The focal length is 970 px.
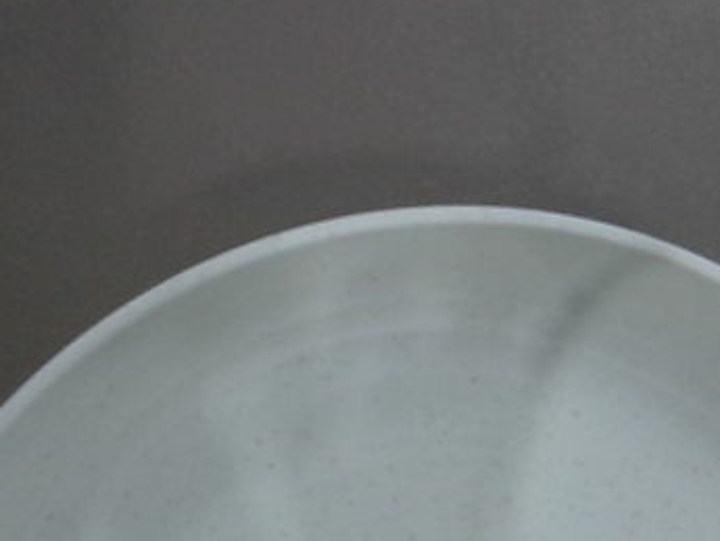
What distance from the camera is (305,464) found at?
174 millimetres

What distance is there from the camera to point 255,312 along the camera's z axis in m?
0.161

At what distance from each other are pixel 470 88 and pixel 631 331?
0.057 metres

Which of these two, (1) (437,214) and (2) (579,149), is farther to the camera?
(2) (579,149)

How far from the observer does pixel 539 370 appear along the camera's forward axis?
7.01 inches

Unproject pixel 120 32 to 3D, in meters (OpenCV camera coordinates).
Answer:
(-0.045, -0.045, 0.184)

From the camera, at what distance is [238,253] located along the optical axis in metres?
0.153

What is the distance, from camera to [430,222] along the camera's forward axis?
0.156 metres

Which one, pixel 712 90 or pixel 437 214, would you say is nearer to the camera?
pixel 437 214

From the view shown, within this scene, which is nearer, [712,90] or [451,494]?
[451,494]

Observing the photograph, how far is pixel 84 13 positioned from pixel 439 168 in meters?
0.073

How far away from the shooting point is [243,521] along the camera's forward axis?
0.172 metres

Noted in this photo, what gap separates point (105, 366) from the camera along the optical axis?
0.502 ft

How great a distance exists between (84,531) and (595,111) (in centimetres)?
12.4

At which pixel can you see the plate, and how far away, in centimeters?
[412, 370], 17.6 centimeters

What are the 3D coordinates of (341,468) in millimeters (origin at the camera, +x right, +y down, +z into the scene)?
(-3, 36, 175)

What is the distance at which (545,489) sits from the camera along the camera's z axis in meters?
0.179

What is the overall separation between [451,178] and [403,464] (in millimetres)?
56
